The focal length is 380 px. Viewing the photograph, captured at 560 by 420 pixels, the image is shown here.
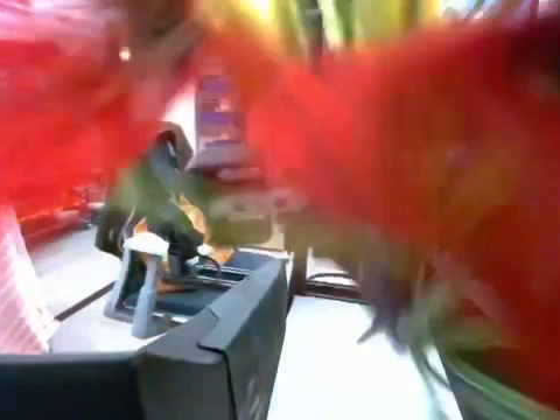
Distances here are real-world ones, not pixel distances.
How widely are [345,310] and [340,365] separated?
146 mm

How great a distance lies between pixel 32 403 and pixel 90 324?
7.927 ft

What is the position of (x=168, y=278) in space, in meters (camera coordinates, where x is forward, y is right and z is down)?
(0.797, -0.225, 0.140)

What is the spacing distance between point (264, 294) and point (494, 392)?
48 millimetres

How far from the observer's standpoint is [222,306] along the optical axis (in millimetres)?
75

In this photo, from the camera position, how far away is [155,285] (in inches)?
49.19

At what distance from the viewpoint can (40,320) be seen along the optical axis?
6.418ft

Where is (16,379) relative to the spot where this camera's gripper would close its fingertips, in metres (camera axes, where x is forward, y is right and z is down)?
(-0.069, -0.047, -0.003)

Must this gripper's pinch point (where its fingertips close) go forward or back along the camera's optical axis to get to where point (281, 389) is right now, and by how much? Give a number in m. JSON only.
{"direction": "forward", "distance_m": 0.394}

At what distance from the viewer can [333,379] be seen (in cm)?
51.3

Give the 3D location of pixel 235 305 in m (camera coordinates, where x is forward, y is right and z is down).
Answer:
(0.077, -0.009, 0.019)

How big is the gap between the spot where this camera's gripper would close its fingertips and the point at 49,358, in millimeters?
82

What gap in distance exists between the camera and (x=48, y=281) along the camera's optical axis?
2.659 metres

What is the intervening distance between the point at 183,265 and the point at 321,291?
0.926ft

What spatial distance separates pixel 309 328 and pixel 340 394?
15.4 centimetres

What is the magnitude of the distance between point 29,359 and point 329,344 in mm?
590

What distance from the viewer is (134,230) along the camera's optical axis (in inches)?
51.45

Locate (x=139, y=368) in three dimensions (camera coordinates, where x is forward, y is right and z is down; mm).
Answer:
(37, -13, 15)

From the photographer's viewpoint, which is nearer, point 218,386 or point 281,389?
point 218,386

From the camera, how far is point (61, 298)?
2454 mm

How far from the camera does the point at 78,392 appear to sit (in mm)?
38

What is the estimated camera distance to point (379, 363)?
53.9cm
